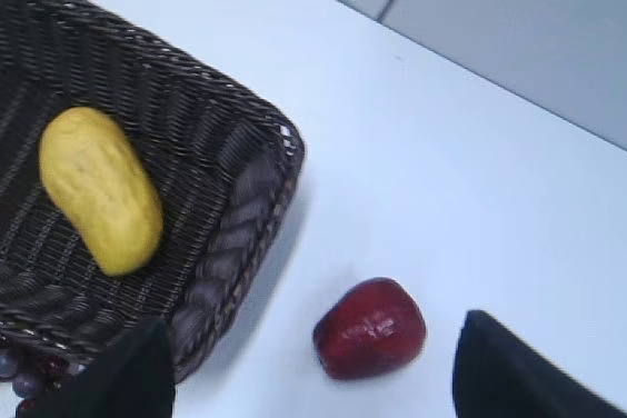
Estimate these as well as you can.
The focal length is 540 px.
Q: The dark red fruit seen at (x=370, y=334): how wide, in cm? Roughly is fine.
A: 8 cm
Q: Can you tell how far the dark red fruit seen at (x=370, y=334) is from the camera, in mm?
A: 380 mm
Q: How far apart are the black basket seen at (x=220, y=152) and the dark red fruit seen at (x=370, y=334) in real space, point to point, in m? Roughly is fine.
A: 0.17 m
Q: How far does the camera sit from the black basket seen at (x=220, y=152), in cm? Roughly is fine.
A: 41 cm
